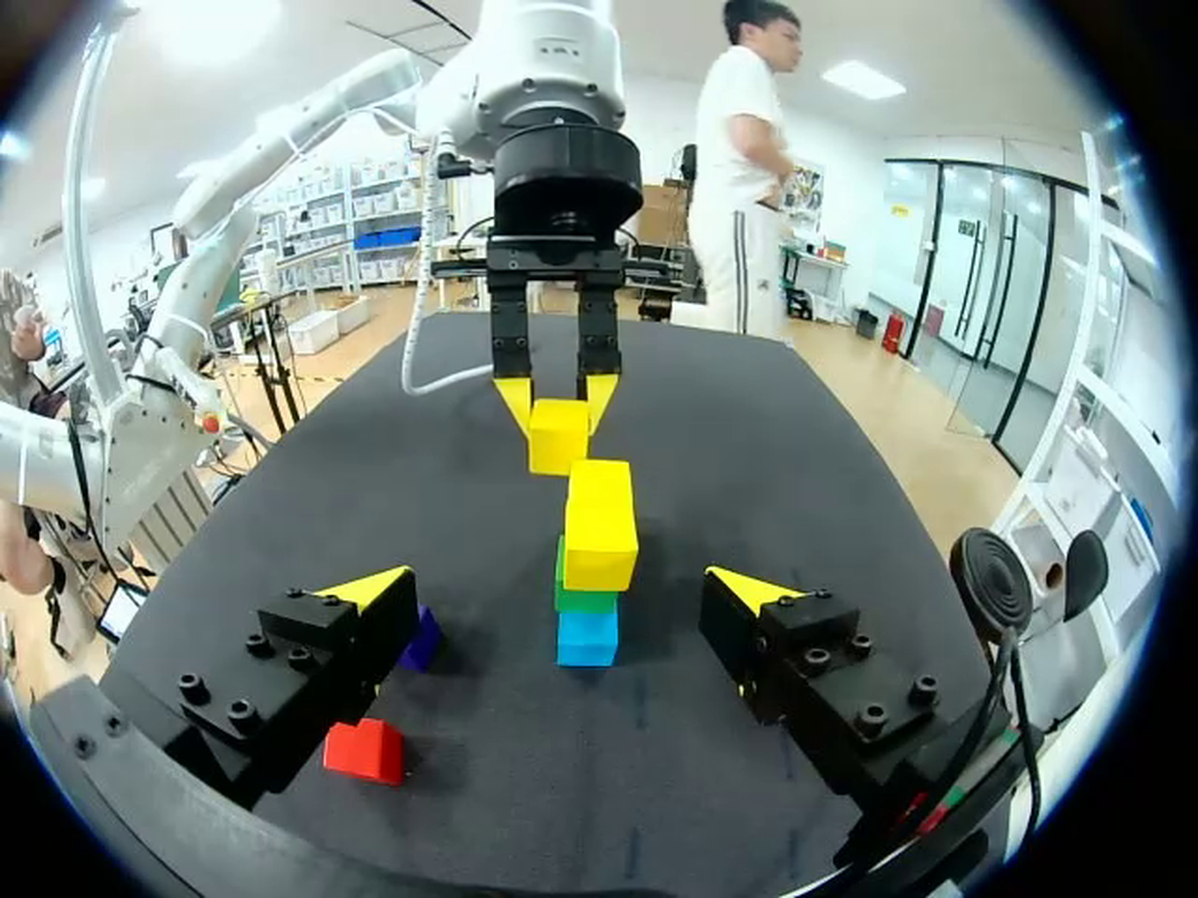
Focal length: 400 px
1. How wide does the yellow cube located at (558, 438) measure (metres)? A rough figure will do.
about 0.03 m
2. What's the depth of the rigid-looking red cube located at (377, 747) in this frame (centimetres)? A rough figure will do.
about 12 cm
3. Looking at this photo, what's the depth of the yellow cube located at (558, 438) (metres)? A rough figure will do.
about 0.21 m
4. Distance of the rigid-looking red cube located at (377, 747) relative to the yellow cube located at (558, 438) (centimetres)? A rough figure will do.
about 18 cm
